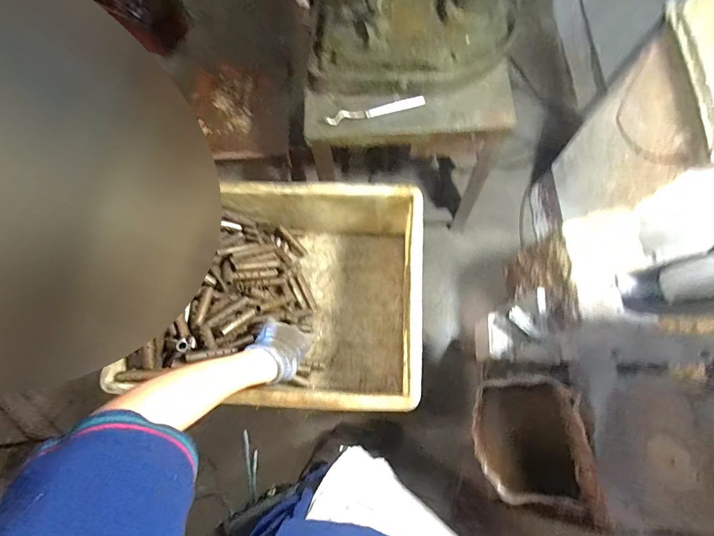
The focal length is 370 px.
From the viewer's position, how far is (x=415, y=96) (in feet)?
2.87

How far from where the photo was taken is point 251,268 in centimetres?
66.0

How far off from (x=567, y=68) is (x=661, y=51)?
0.90 meters

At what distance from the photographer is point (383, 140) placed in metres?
0.91

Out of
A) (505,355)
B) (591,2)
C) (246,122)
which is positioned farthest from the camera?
(591,2)

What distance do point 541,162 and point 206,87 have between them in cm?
125.2

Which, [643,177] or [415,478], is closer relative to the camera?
[643,177]

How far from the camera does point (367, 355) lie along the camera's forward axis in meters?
0.68

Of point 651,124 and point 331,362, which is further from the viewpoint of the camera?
point 651,124

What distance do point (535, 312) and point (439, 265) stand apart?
75.4 centimetres

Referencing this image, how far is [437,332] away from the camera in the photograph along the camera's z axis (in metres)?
1.34

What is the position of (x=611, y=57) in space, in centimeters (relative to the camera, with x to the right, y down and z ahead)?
(96.9, -79.9, 140.1)

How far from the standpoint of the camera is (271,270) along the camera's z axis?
2.219 ft

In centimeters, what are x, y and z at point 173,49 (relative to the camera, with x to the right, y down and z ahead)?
(-102.2, -121.7, 205.0)

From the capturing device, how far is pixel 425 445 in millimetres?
1279

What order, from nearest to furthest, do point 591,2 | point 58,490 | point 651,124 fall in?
point 58,490 < point 651,124 < point 591,2

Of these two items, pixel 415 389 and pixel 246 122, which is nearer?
pixel 415 389

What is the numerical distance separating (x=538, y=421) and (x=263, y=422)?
886mm

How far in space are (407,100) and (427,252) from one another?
2.256 ft

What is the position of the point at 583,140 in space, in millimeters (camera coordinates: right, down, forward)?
(651, -365, 1058)

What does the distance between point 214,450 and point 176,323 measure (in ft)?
2.66

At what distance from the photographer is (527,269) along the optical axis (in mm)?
883

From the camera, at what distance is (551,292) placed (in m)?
0.79
